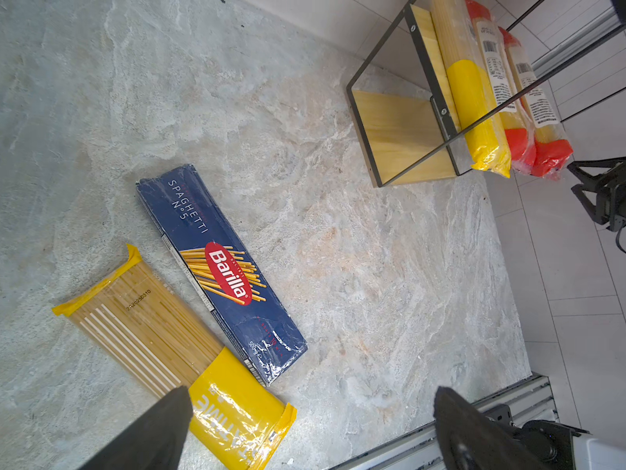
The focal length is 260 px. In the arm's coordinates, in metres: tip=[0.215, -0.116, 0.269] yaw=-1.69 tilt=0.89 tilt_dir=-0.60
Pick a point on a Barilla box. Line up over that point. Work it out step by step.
Barilla box: at (200, 239)
Going straight down, the gripper lands at: (210, 351)
Gap right in the image ≈ -0.024 m
Gap up in the image ≈ 0.118 m
Image right, in the arm's axes = (cos(yaw), sin(yaw)) = (cos(-1.69), sin(-1.69)) = (-0.119, -0.993)
Image up, in the arm's axes = (-sin(yaw), cos(yaw)) = (0.993, -0.119)
Move = gap right × image right + gap up × image up = -0.024 × (-0.119, -0.993) + 0.118 × (0.993, -0.119) = (0.120, 0.010) m
New position = tip + move = (0.215, -0.116) + (0.120, 0.010) = (0.335, -0.106) m
Distance to move = √(0.120² + 0.010²) = 0.120 m
Lined up to begin with (within 0.02 m)? 0.120 ≥ 0.02, so no
